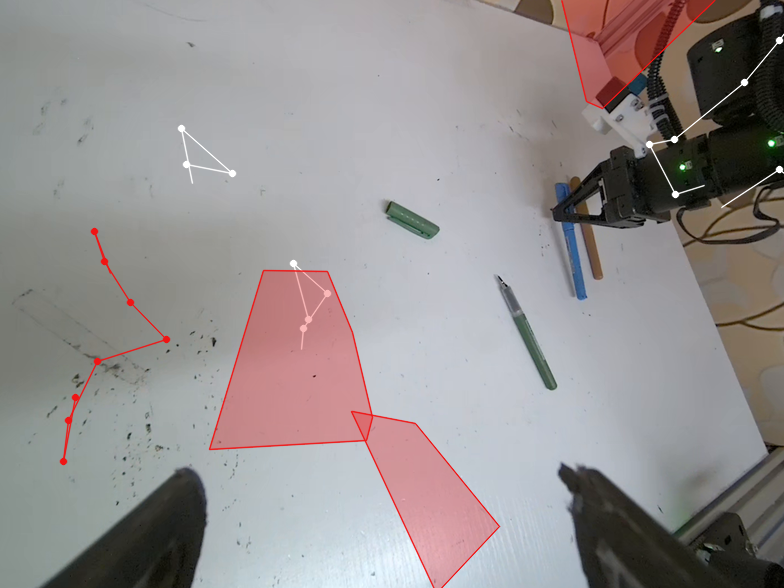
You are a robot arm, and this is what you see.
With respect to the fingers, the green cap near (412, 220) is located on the right.
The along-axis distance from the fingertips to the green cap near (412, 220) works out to 11.6 inches.
